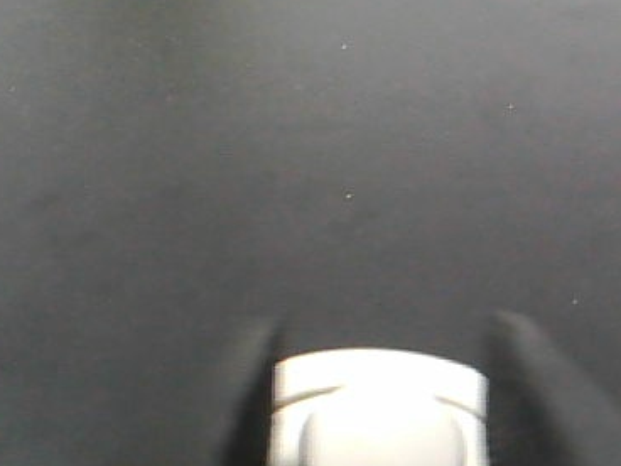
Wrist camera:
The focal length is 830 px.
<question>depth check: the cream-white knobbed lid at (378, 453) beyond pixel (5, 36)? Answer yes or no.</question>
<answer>No.</answer>
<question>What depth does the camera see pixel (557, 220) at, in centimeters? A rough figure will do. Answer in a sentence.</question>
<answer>Along the camera's viewing axis, pixel (557, 220) is 34 centimeters out.</answer>
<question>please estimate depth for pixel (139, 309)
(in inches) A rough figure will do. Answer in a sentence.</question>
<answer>The camera sees pixel (139, 309) at a depth of 12 inches.</answer>
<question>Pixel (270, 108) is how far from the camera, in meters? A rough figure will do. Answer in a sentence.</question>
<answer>The distance between the lens and pixel (270, 108) is 0.42 meters.</answer>
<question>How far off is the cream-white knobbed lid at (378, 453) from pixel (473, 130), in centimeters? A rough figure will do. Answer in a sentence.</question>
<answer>Going straight from pixel (473, 130) to the cream-white knobbed lid at (378, 453) covers 32 centimeters.</answer>
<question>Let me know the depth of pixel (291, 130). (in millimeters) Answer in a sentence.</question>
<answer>Pixel (291, 130) appears at a camera distance of 403 millimeters.</answer>
